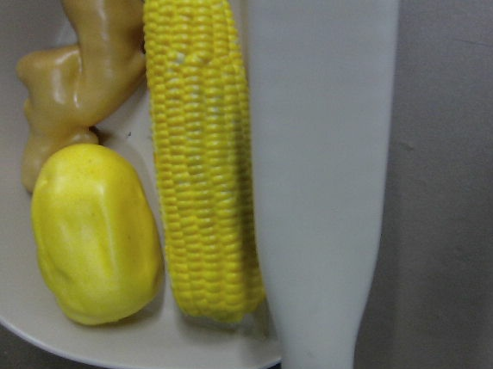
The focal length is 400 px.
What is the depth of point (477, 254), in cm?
20.7
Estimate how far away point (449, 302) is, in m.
0.210
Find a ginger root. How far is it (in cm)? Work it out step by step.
Position in the image: (78, 83)
Opposite edges: (27, 89), (138, 85)
Size in pixels = √((138 - 27)² + (89 - 85)²) = 111 px
Real size ≈ 5.5 cm
Depth = focal length × real size / size in pixels = 400 × 5.5 / 111 = 19.8 cm
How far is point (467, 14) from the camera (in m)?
0.208
